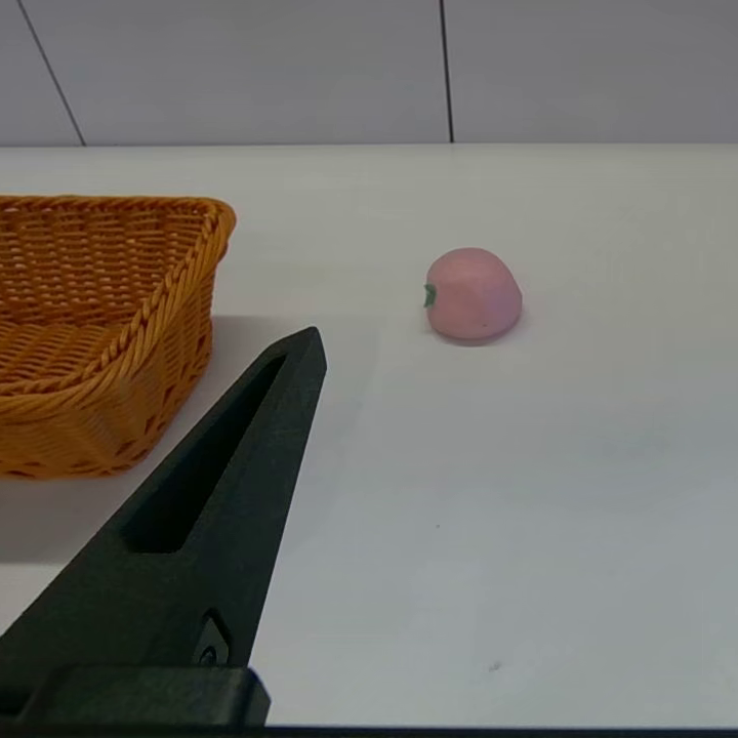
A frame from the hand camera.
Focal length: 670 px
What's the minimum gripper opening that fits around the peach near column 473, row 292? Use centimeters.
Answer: 6.3 centimeters
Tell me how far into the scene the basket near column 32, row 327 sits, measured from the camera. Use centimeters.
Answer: 45.0 centimeters
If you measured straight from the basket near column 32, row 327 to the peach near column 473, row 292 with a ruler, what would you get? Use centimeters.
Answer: 31.0 centimeters
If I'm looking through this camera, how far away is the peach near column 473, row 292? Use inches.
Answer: 16.8 inches
